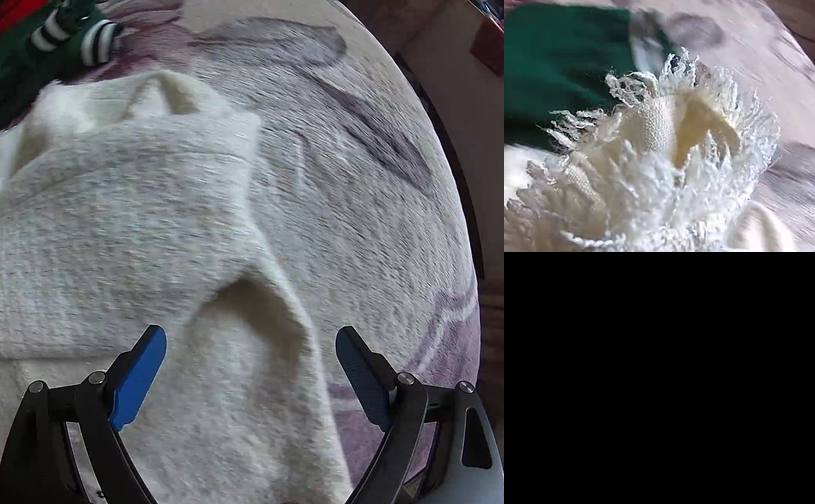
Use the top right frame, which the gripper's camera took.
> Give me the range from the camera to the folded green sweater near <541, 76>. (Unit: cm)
35.2 centimetres
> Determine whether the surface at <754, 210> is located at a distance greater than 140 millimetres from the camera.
yes
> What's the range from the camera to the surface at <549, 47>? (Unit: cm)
38.7 centimetres
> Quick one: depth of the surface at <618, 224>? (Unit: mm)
71 millimetres
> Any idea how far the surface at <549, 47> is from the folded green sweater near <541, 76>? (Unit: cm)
6.0 centimetres
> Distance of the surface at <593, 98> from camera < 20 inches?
yes
